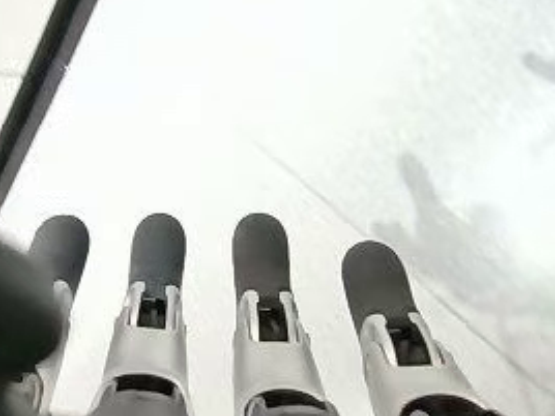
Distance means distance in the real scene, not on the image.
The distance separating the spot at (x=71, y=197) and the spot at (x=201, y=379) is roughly 27.0 cm.
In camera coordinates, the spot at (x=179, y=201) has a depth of 66.7 cm.
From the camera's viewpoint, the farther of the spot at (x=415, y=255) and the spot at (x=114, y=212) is the spot at (x=114, y=212).
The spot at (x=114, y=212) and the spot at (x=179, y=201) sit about 9.2 cm from each other.
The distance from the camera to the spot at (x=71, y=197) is 72.0 cm.
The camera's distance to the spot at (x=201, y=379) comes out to 69.7 cm.
